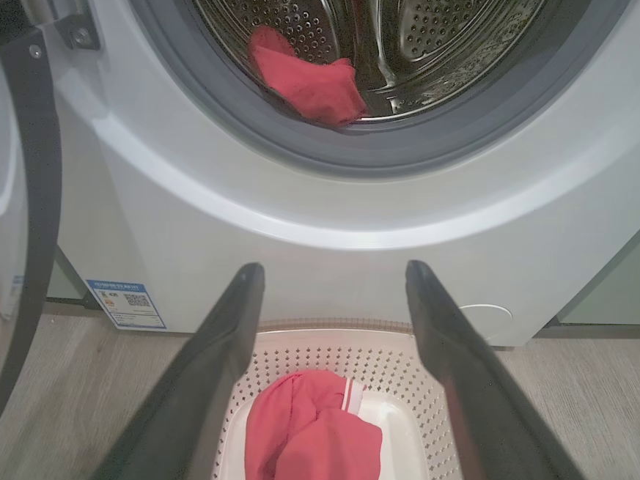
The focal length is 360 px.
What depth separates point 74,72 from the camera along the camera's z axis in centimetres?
28.8

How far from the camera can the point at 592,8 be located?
235mm

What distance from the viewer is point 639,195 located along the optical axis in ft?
1.05

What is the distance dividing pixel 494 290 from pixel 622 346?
1.271 feet

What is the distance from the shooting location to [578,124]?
0.29m

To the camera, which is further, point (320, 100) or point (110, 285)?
point (110, 285)

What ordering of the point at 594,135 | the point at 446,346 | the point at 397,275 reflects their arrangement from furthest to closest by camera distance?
the point at 397,275 > the point at 594,135 > the point at 446,346

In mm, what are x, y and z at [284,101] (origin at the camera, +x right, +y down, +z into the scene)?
(-33, -132, 351)

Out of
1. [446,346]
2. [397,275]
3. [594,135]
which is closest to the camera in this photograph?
[446,346]

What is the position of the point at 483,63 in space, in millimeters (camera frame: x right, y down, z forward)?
(149, -161, 321)

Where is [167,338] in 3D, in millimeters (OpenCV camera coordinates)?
(-237, 155, 572)

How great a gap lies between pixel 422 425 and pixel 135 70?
505 mm

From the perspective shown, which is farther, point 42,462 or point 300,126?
point 42,462

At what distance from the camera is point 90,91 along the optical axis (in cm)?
29.9

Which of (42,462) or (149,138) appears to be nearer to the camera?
(149,138)

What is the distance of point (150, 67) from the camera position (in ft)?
0.94

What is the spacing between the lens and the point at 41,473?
1.444 ft

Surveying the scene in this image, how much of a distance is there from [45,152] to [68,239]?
7.49 inches

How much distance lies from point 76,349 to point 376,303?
0.46 metres

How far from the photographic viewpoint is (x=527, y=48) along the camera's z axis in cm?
28.4

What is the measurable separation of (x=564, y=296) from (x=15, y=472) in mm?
732

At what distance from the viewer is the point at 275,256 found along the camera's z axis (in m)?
0.40

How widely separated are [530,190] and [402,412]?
34.4 centimetres
